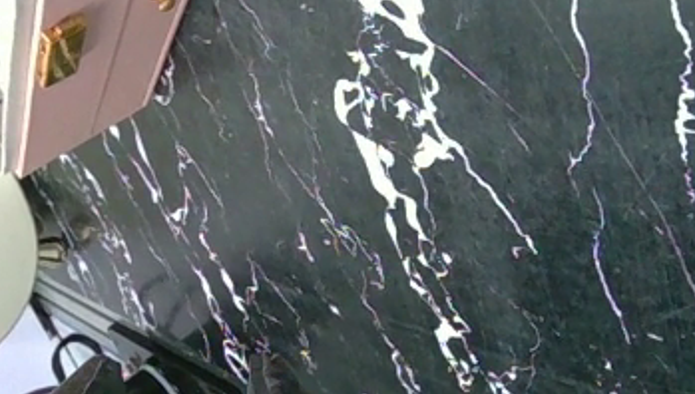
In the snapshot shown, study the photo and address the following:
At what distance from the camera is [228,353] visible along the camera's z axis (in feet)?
1.777

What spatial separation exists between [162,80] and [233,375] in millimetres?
223

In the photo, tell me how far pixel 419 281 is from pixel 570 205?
92 mm

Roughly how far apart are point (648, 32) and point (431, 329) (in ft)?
0.550

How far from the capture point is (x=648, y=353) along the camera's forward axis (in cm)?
27.3

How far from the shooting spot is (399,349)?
38.1 centimetres

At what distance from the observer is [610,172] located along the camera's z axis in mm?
249

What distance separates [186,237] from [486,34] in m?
0.281

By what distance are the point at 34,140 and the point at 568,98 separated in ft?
0.739

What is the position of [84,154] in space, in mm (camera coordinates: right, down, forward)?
(-170, -28, 545)

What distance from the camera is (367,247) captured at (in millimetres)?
359

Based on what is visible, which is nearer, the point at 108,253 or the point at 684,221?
the point at 684,221

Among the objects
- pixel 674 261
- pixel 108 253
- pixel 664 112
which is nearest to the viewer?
pixel 664 112

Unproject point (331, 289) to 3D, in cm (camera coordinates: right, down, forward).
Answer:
(-0.8, 4.3, 39.9)

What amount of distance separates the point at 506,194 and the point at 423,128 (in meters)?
0.036

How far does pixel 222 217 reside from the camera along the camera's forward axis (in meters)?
0.444

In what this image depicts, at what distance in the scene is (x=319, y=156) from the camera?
34.8 cm

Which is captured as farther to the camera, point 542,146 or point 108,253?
point 108,253

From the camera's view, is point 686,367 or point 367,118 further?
point 367,118

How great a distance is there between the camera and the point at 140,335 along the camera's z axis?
2.217ft

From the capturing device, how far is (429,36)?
0.271 metres

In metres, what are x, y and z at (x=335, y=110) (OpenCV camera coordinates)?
(-0.006, -0.031, 0.325)

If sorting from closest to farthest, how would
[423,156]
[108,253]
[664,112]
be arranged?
[664,112] → [423,156] → [108,253]
